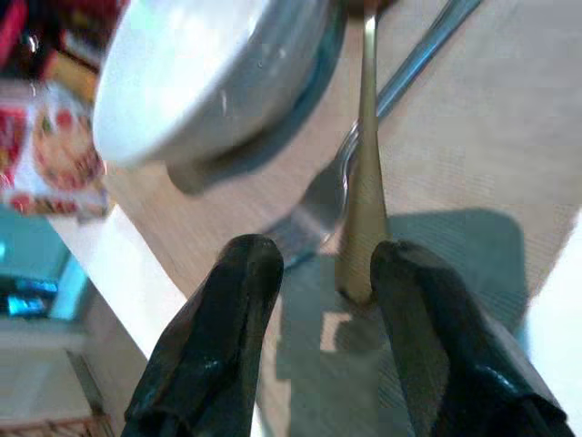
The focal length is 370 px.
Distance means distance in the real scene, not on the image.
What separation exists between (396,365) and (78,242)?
36.0 centimetres

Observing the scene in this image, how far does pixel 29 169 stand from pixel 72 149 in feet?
0.11

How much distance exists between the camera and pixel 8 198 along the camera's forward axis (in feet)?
0.94

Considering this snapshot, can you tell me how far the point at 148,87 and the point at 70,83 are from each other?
19.2 centimetres

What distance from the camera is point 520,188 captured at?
4.15 inches

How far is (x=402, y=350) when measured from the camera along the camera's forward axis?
0.08 meters

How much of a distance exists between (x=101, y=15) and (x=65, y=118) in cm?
10.0

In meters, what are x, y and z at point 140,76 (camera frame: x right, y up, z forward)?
(-0.093, 0.085, 0.221)

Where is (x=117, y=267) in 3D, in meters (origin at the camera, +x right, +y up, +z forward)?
(-0.138, -0.039, 0.286)

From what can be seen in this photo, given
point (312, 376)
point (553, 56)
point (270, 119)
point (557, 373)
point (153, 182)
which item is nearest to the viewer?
point (557, 373)

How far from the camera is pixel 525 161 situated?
0.350 feet

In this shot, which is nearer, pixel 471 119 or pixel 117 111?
pixel 471 119

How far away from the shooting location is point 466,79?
126mm

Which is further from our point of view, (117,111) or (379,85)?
(117,111)

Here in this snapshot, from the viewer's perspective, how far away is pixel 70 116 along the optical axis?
30.5 cm

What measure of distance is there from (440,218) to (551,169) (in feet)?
0.11

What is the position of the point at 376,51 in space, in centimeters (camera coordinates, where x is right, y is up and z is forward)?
(3.6, 7.2, 15.8)

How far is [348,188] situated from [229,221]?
0.08 metres

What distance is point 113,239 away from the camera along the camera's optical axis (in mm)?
308

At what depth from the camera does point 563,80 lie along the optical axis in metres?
0.11

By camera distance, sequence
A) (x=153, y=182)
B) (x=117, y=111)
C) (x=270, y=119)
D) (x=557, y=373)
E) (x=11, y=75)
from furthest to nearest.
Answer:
(x=11, y=75)
(x=153, y=182)
(x=117, y=111)
(x=270, y=119)
(x=557, y=373)

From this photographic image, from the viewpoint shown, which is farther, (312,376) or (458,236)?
(312,376)

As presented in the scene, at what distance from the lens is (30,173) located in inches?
11.38
